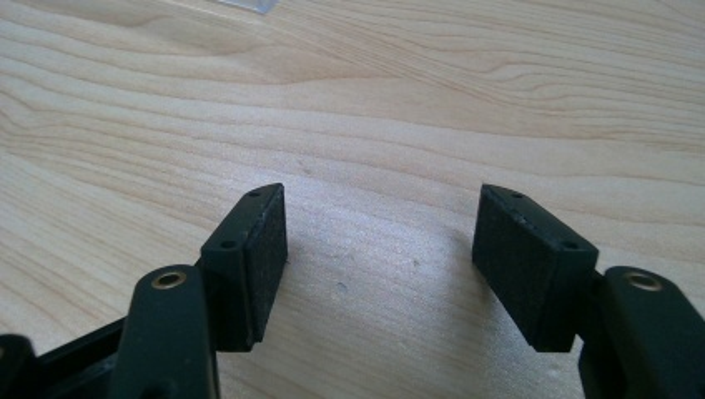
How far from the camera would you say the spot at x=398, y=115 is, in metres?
0.132 m.

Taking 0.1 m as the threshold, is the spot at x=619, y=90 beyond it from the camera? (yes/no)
Yes.

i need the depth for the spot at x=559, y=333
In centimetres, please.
6.7 cm.

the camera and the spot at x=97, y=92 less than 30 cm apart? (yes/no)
Yes.

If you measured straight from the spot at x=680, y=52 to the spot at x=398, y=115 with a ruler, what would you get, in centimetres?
12.7 cm.

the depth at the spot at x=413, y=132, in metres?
0.128 m.

